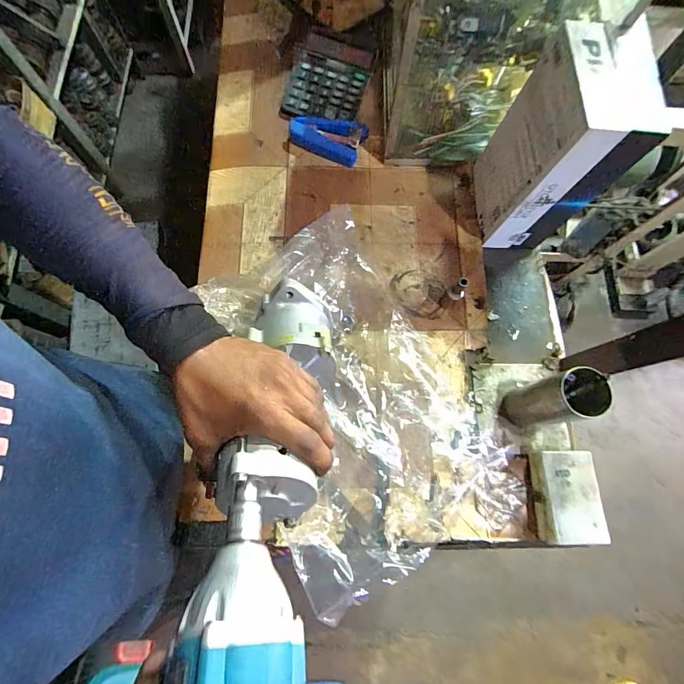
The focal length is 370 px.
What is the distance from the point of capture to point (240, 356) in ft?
0.970

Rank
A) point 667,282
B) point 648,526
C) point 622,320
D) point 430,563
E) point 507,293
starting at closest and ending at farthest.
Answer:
1. point 507,293
2. point 430,563
3. point 648,526
4. point 667,282
5. point 622,320

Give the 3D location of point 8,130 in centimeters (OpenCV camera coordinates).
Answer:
(-24.0, -15.2, 25.7)

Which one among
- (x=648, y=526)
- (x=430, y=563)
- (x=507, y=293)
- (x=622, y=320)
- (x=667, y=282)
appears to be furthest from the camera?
(x=622, y=320)

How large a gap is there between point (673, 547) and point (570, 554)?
396 mm

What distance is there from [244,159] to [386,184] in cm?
22.6

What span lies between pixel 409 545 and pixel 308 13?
900mm

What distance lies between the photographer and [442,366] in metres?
0.490

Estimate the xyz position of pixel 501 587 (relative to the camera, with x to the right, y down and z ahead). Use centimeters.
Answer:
(48.3, 74.3, 112.9)

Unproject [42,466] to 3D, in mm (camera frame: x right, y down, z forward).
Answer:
(-191, 79, 229)

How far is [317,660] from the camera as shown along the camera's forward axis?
1.101 metres

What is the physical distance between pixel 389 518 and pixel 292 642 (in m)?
0.267

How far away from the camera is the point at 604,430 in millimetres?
1385

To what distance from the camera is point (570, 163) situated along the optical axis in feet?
1.243

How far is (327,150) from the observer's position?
0.570 m

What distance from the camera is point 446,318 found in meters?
0.513

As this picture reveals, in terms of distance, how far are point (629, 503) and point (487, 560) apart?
569mm

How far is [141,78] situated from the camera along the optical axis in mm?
1774

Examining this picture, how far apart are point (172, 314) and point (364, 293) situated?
279 mm

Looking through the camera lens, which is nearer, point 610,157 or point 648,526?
point 610,157

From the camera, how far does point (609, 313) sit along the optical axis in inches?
62.78

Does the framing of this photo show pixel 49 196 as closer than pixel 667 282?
Yes

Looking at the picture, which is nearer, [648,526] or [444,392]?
[444,392]
